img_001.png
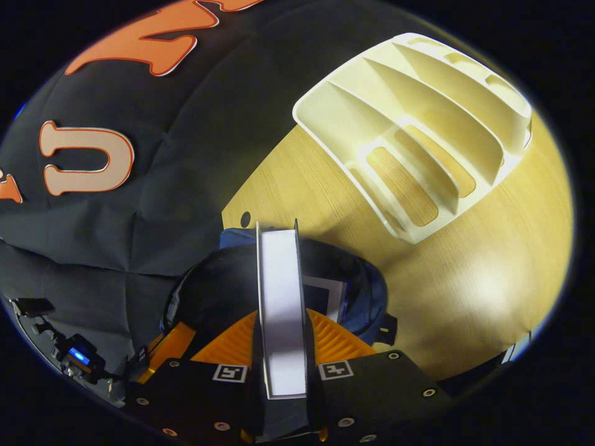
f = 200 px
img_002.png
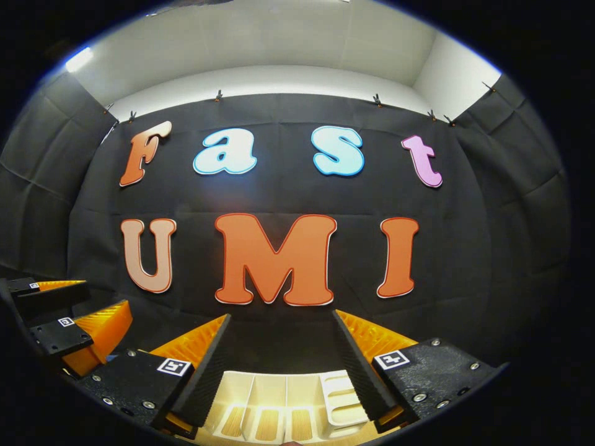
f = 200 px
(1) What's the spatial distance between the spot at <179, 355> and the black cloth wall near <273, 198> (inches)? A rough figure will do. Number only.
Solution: 22
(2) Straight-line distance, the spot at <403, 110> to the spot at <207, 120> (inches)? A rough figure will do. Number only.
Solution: 38
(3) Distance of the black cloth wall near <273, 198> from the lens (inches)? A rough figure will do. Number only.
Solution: 23
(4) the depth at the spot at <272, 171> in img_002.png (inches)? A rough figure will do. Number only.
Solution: 24
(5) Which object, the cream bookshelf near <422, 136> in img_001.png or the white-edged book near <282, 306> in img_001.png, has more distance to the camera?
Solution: cream bookshelf
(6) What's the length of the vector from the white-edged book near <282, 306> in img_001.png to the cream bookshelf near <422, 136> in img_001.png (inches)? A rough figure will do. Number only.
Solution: 15
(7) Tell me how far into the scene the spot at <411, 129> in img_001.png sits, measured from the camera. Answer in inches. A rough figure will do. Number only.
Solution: 11
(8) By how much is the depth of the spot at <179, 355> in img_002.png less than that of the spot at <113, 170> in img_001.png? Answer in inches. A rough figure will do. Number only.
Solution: 10
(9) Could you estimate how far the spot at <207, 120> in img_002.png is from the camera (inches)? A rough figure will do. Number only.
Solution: 26
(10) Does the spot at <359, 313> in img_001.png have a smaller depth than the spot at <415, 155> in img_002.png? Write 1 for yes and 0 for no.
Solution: 1
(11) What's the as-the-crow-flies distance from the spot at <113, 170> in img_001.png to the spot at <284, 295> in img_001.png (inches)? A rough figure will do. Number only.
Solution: 21
